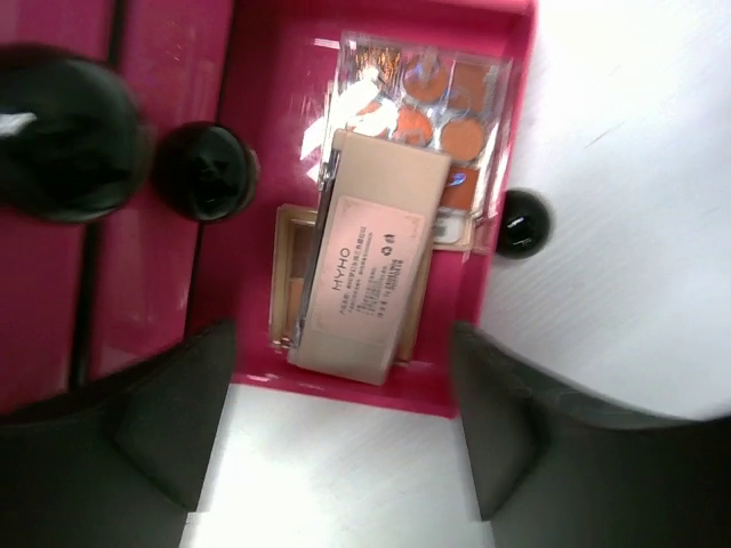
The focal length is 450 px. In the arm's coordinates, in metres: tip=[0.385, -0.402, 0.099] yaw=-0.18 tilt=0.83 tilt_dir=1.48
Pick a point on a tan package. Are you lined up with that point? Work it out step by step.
Tan package: pixel (366, 251)
Where the gripper would land if lowered vertically: (353, 312)
Gap right in the picture: about 0.005 m
Gap up in the picture: about 0.026 m
Picture right, in the arm's axes = (cos(yaw), sin(yaw)) = (cos(-0.18), sin(-0.18)) = (0.984, -0.179)
Picture up, in the arm's axes = (-sin(yaw), cos(yaw)) = (0.179, 0.984)
Move = gap right * picture right + gap up * picture up = 0.005 * (0.984, -0.179) + 0.026 * (0.179, 0.984) = (0.010, 0.025) m
Goal = tip + move = (0.385, -0.402) + (0.010, 0.025) = (0.395, -0.377) m
Distance to move = sqrt(0.010^2 + 0.025^2) = 0.027 m
Lined up (within 0.02 m)? 0.027 >= 0.02, so no
